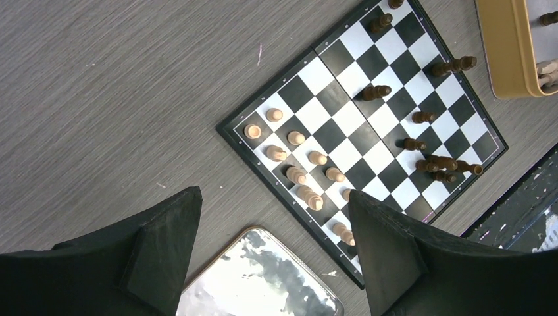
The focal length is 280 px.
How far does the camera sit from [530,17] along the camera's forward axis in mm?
389

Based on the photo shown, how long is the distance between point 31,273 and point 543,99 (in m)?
0.573

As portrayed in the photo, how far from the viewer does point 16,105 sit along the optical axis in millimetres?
287

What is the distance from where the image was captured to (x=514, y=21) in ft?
1.099

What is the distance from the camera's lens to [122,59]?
0.984 ft

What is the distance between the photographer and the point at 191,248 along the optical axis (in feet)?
0.436

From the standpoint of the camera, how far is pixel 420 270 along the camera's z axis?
0.074 m

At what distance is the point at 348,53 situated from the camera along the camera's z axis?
33.0cm

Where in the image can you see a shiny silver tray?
[263,283]

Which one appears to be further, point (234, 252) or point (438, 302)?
point (234, 252)

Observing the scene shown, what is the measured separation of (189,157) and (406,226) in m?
0.276

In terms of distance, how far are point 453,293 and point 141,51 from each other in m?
0.337

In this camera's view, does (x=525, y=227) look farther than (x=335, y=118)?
Yes

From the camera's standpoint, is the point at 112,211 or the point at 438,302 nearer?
the point at 438,302

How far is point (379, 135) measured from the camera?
350 millimetres

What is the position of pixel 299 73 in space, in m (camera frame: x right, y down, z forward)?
(0.023, -0.096, 0.322)

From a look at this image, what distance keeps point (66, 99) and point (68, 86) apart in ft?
0.043

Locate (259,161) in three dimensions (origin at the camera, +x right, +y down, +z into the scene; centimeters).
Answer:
(-2.2, 0.4, 32.5)

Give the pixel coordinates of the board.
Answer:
[368, 132]
